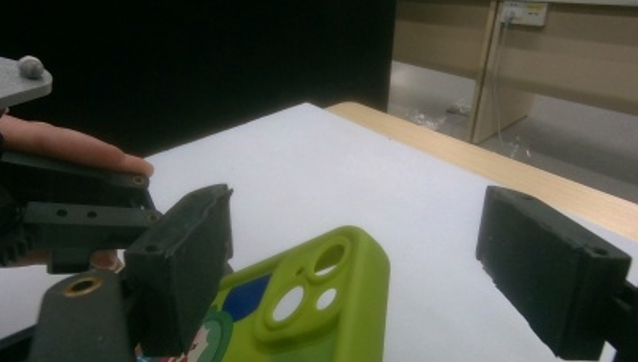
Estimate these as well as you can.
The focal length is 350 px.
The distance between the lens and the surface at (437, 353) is 0.225 metres.
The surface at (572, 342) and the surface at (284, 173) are 0.368 metres apart.
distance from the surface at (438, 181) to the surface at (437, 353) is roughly 0.207 metres
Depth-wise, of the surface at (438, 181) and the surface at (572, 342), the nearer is the surface at (572, 342).
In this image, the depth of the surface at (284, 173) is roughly 0.423 metres.
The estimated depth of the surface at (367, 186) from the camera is 0.389 metres.
